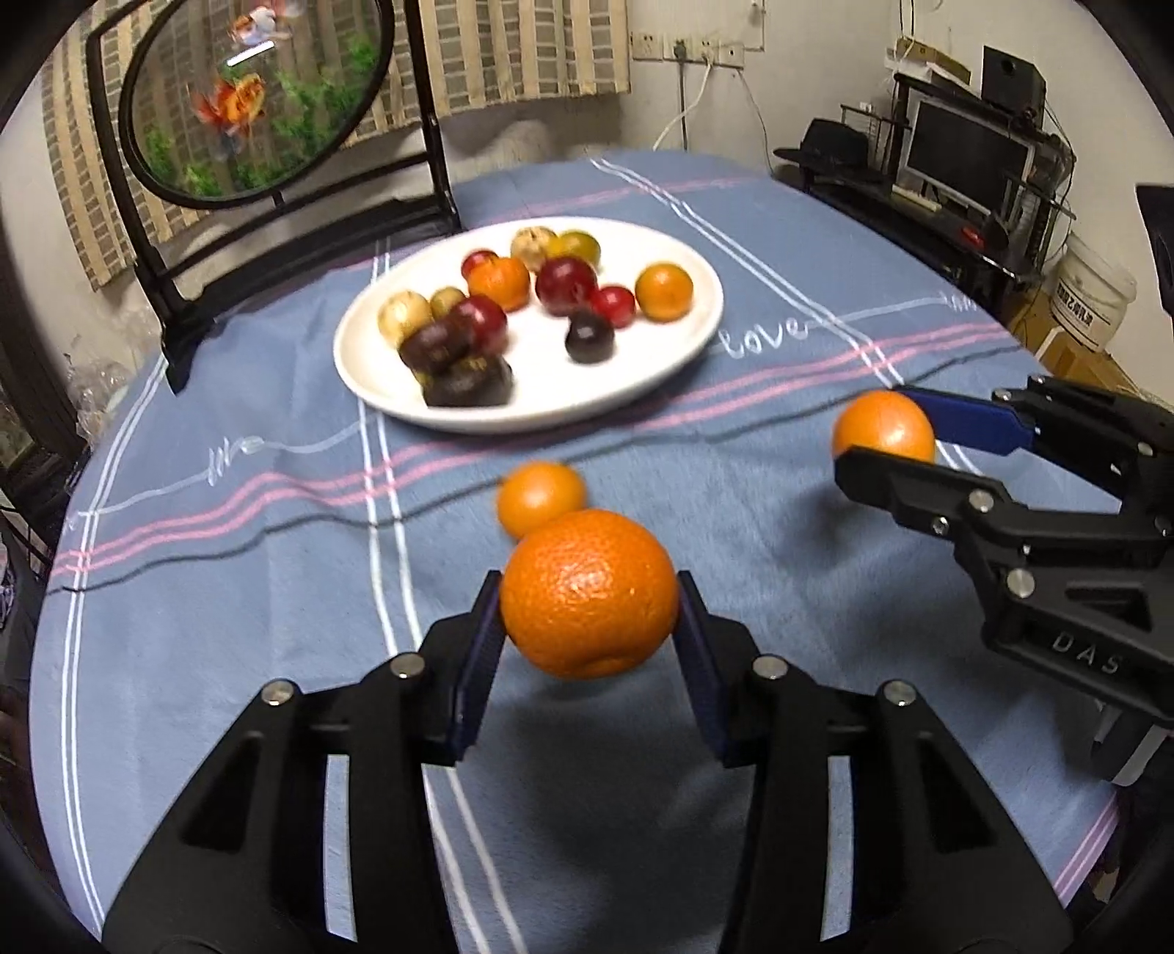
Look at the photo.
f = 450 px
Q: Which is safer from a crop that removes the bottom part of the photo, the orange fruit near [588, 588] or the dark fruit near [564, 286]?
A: The dark fruit
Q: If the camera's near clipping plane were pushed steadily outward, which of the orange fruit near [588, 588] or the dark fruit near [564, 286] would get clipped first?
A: The orange fruit
